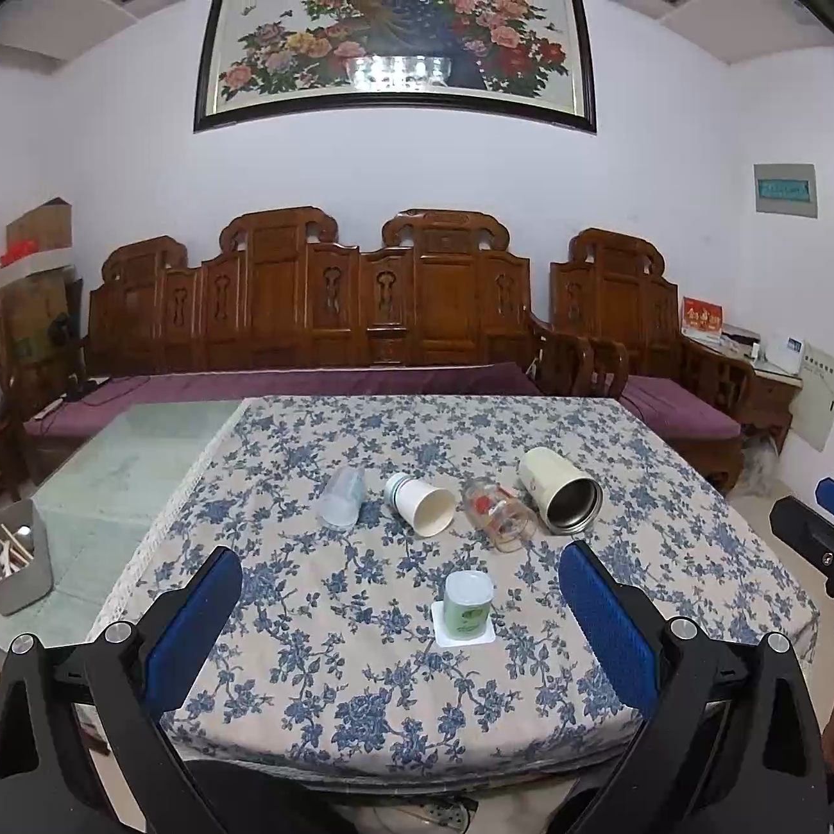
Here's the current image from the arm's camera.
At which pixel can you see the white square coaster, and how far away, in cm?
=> [450, 641], 36.6 centimetres
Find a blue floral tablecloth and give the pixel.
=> [339, 641]
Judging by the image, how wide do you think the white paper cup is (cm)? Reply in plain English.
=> Maybe 6.1 centimetres.
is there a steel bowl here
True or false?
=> False
